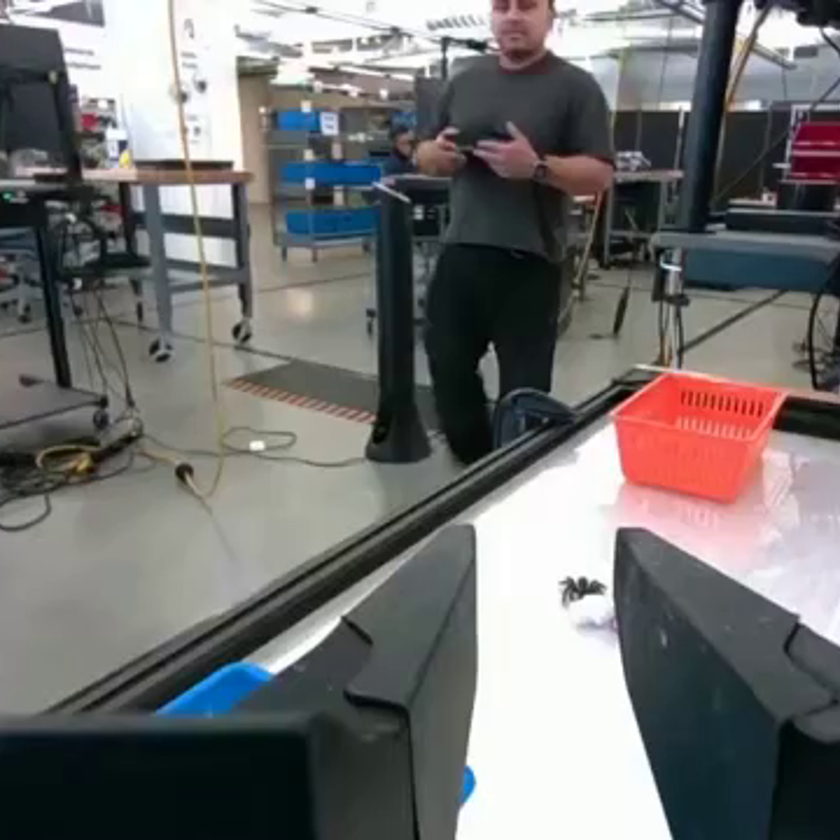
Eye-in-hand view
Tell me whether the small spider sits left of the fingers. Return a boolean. False
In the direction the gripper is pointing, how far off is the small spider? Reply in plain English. In the gripper's forward direction, the gap from the tips to the small spider measures 11.5 inches.
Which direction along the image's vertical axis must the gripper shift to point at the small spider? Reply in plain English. To aim directly at the small spider, the end effector must shift, in its own camera frame, down.
